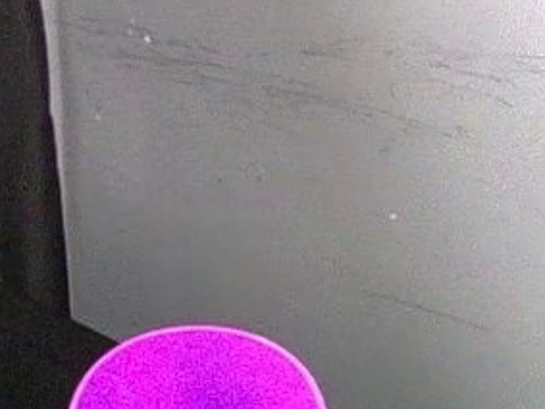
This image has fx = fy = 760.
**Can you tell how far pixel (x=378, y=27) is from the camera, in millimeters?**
724mm

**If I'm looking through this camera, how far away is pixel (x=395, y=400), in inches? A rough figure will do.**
33in

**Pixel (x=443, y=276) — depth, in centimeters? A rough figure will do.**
77cm

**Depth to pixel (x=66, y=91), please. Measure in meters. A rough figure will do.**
0.97m

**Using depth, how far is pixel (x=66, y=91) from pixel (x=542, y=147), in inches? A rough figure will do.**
23in

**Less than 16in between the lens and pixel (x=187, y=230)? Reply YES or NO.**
NO

